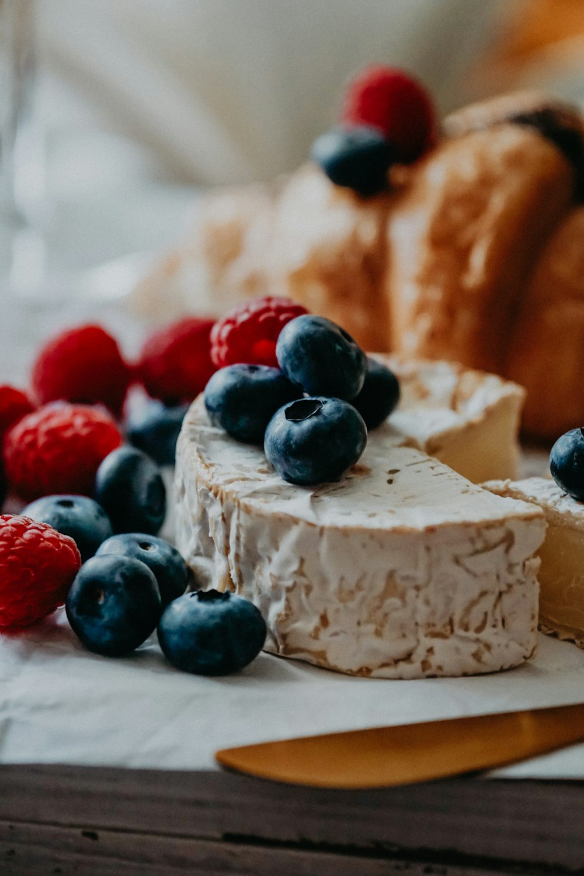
depth of the wedge of cheese @ x=373, y=539
Answer:
200 mm.
Depth-wise, the blueberry @ x=211, y=632 or the spot at x=407, y=410: which comes first?
Answer:
The blueberry @ x=211, y=632 is the nearer one.
For this image, determine the depth of the spot at x=391, y=667.
Answer:
Maybe 204 mm.
Work out how far the spot at x=499, y=734 is from the camera's viewpoint.
Answer:
190 mm or so.
How far into the scene is the spot at x=321, y=660, counting from the camera?
Answer:
207 mm, roughly.
